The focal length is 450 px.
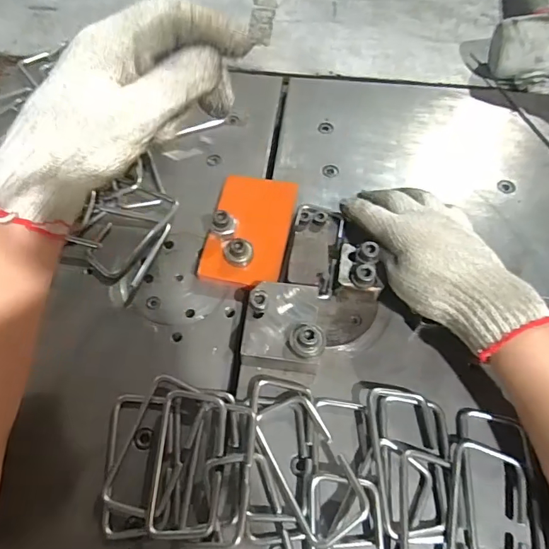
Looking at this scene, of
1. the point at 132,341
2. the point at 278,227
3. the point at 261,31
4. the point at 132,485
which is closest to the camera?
the point at 132,485

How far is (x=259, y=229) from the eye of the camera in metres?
0.45

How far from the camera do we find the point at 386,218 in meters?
0.40

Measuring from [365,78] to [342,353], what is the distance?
0.37 m

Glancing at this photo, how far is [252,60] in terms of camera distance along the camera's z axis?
589mm

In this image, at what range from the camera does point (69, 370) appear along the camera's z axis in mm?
374

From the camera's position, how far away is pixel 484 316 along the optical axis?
336 mm

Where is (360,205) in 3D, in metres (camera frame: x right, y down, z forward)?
(0.079, -0.064, 0.430)

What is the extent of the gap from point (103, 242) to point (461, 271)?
1.082 feet

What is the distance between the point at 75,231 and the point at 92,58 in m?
0.25

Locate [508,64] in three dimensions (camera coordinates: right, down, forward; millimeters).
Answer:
(267, -242, 547)

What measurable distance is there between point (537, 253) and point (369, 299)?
18.6 centimetres

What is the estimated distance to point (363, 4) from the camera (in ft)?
2.17

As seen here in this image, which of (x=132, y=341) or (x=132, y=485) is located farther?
(x=132, y=341)

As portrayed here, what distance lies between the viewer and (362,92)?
56.1 centimetres

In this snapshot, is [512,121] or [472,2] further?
[472,2]

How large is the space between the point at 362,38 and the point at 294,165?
0.24 m

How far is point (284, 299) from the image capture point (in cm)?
38.5

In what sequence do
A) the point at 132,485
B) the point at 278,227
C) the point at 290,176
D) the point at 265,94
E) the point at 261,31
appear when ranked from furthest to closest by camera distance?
the point at 261,31 > the point at 265,94 > the point at 290,176 > the point at 278,227 > the point at 132,485

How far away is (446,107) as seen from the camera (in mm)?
549

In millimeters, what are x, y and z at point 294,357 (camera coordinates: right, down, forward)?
(15, 67, 364)

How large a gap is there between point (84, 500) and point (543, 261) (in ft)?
1.51

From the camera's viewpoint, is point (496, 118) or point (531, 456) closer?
point (531, 456)
